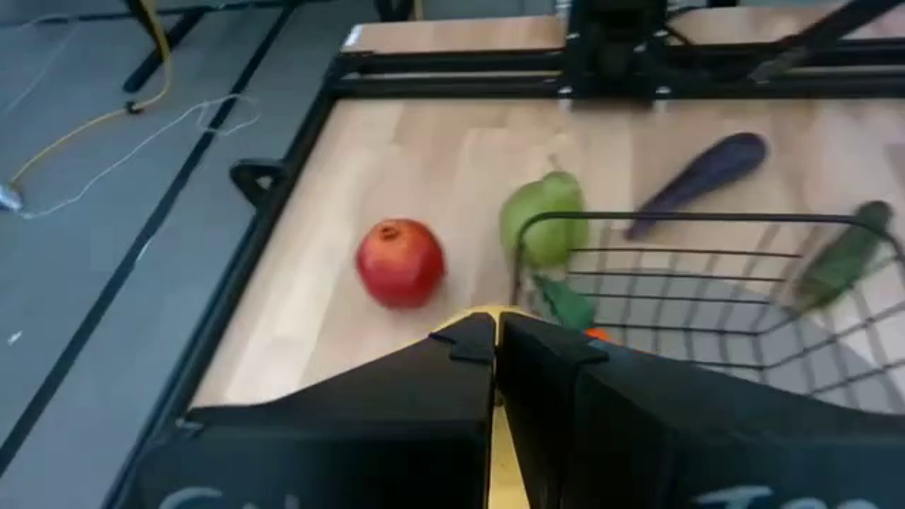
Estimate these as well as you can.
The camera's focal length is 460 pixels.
[request] Range to the apple near column 400, row 266? In centimeters, please. Just the number.
[reply] 37.3
[request] Range to the green pear? In centimeters, please. Just the number.
[reply] 36.9
[request] Tell me how wide the apple near column 400, row 266 is. In centimeters, please. Just the number.
[reply] 7.2
